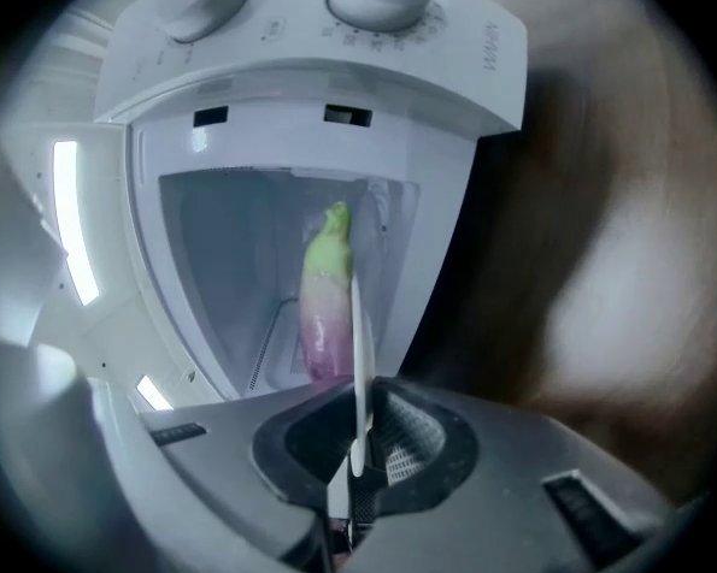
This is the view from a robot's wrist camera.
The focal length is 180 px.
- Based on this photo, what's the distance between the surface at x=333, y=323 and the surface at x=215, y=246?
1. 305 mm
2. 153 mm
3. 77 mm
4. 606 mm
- 2
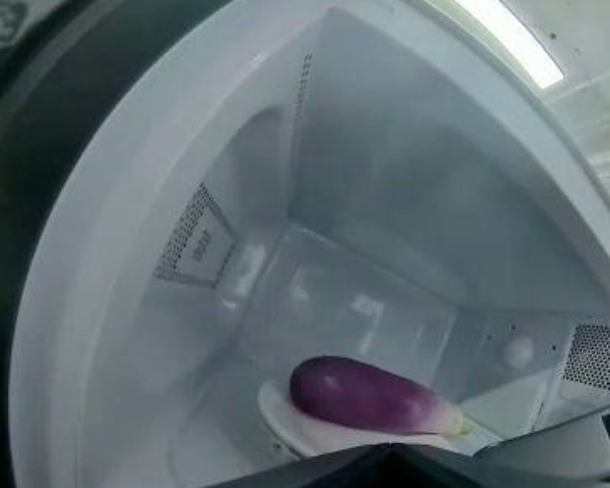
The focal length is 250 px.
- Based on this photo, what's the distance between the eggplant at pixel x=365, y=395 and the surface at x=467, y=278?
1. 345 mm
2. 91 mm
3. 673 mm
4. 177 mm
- 4
